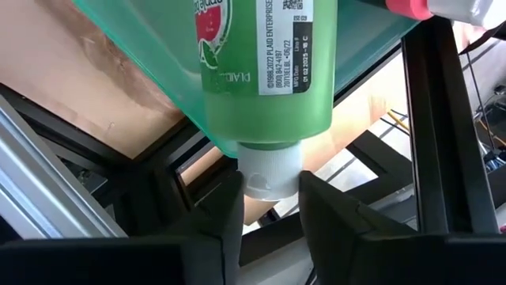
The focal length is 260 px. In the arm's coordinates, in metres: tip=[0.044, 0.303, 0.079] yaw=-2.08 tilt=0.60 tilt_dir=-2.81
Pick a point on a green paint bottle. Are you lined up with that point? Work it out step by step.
Green paint bottle: pixel (265, 71)
Spot straight below the gripper: (276, 184)
Error right in the picture: about -0.004 m
Error up in the picture: about 0.050 m
Picture right, in the arm's axes = (cos(yaw), sin(yaw)) = (cos(-2.08), sin(-2.08)) = (-0.487, -0.873)
Picture up, in the arm's axes = (-sin(yaw), cos(yaw)) = (0.873, -0.487)
Move = error right * picture right + error up * picture up = -0.004 * (-0.487, -0.873) + 0.050 * (0.873, -0.487) = (0.046, -0.021) m
New position = tip + move = (0.044, 0.303) + (0.046, -0.021) = (0.090, 0.282) m
Length of the move = sqrt(0.046^2 + (-0.021)^2) = 0.051 m
Lined up (within 0.02 m)? 0.051 >= 0.02, so no
